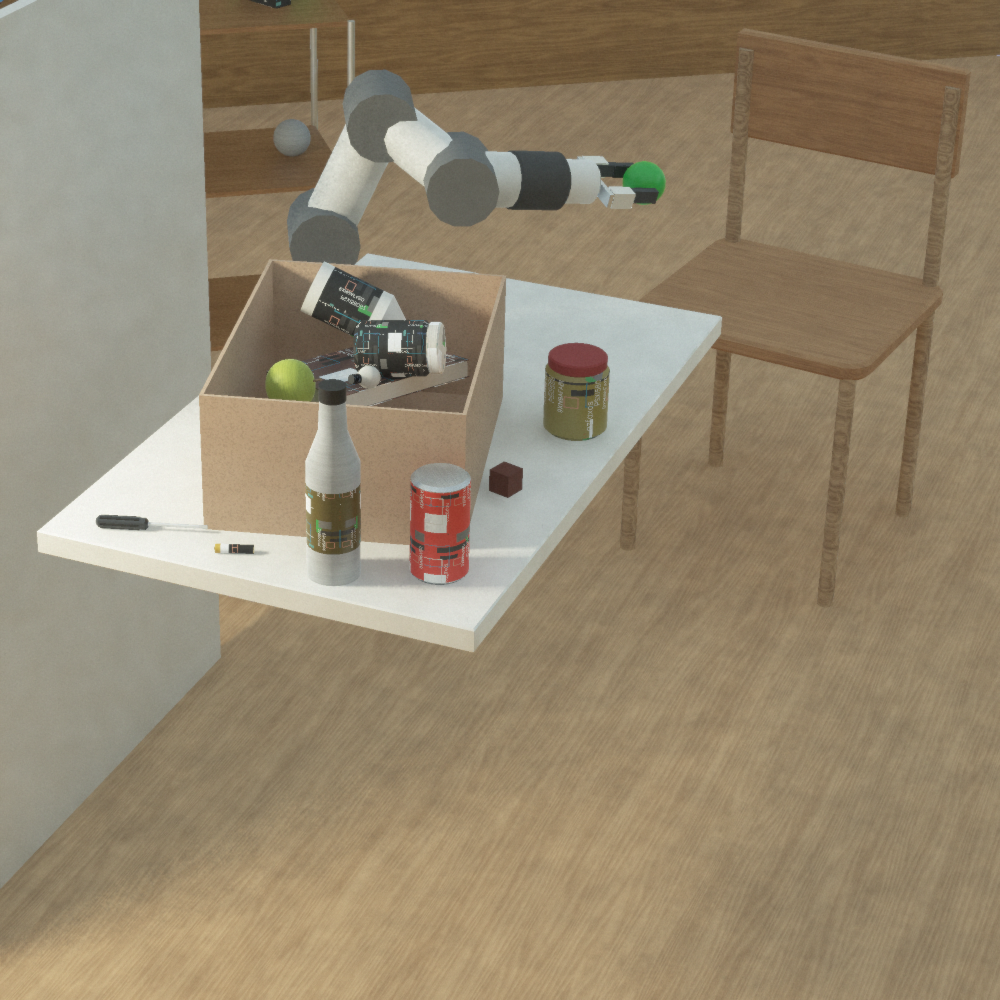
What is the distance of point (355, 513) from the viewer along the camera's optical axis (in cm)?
263.0

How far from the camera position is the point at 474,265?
5.453 meters

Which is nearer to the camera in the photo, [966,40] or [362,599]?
[362,599]

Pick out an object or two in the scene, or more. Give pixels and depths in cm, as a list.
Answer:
- bulb (366, 377): 281.1 cm
- battery (234, 548): 271.0 cm

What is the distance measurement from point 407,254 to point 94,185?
89.25 inches

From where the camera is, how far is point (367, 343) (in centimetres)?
282.8

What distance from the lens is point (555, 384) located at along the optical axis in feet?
9.698

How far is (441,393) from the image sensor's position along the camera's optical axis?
309.0 centimetres

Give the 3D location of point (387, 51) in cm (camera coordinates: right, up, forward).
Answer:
(-29.9, 119.3, 641.4)

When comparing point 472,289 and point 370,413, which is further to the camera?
point 472,289

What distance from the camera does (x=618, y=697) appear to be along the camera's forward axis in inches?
152.85

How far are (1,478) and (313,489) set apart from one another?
733mm

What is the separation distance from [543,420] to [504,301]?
0.513 feet

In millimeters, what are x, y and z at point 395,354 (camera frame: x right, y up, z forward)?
(-122, 170, 2824)

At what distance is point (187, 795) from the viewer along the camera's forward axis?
3.613m

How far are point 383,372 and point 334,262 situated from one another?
0.312 meters

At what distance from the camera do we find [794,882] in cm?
346.3

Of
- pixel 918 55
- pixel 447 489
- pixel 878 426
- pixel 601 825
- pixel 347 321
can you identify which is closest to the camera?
pixel 447 489
